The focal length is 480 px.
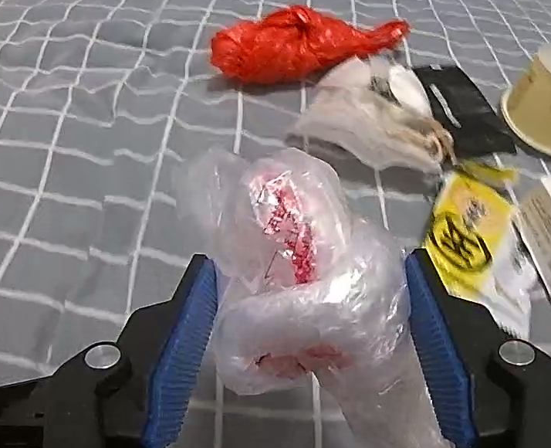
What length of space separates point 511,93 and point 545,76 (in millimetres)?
52

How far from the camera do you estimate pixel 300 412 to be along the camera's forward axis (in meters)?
0.22

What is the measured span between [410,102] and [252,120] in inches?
4.58

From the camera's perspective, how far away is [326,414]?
220 millimetres

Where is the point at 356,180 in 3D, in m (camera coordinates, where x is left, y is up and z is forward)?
(-0.054, 0.029, 0.313)

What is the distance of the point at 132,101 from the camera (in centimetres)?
33.3

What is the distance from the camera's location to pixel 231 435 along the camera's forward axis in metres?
0.22

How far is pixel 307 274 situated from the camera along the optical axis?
102 millimetres

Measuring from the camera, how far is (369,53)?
367 millimetres

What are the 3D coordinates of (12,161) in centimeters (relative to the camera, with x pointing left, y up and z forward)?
(18.1, 3.6, 29.0)

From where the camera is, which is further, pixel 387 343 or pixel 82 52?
pixel 82 52

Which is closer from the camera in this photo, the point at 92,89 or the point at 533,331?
the point at 533,331

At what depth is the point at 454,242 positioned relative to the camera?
0.813 feet

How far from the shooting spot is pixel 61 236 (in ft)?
0.87

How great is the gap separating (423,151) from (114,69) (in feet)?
0.83

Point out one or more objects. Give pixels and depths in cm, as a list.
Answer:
- grey checked bed (4, 110): 31.6 cm
- black packet (459, 106): 35.8 cm
- yellow wrapper (467, 234): 25.7 cm
- red bag (297, 45): 33.8 cm
- crumpled white bag (374, 118): 30.9 cm

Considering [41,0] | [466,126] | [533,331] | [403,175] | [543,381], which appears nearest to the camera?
[543,381]
